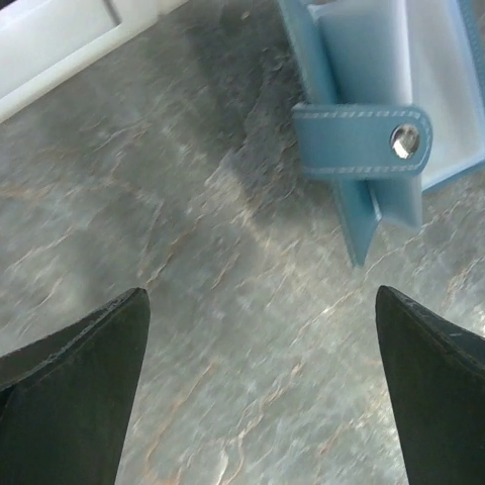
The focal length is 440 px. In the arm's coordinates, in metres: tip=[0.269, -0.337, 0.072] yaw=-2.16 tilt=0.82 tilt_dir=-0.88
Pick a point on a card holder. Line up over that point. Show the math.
Card holder: pixel (394, 118)
Spot straight below the gripper: (224, 270)
Offset right in the picture ≈ 0.034 m
Offset up in the picture ≈ 0.057 m
Picture right, in the arm's axes = (cos(yaw), sin(yaw)) = (cos(-2.16), sin(-2.16)) = (-0.556, -0.831)
Picture up, in the arm's axes = (-sin(yaw), cos(yaw)) = (0.831, -0.556)
Move = offset right * picture right + offset up * picture up = 0.034 * (-0.556, -0.831) + 0.057 * (0.831, -0.556) = (0.028, -0.060) m
Target = tip + move = (0.269, -0.337) + (0.028, -0.060) = (0.297, -0.397) m
Length of the move = sqrt(0.028^2 + (-0.060)^2) = 0.066 m
Lined up already (within 0.02 m)? 0.066 >= 0.02, so no
